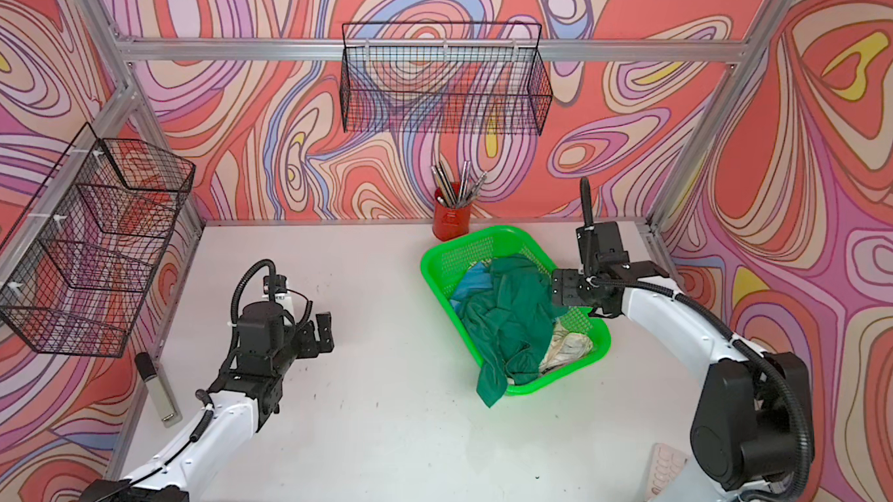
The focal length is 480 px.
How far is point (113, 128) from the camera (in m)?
0.868
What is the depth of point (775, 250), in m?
0.869
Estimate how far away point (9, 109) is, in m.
0.686
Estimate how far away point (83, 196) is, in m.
0.774
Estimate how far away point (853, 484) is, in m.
0.726
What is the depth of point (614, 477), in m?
0.838
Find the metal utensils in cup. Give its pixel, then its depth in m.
(455, 195), 1.181 m
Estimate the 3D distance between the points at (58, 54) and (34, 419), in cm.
58.3
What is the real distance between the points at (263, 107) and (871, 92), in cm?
105.4
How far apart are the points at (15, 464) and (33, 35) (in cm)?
63.9
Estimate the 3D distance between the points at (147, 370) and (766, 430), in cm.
96.8
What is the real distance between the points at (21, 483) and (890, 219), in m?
1.288
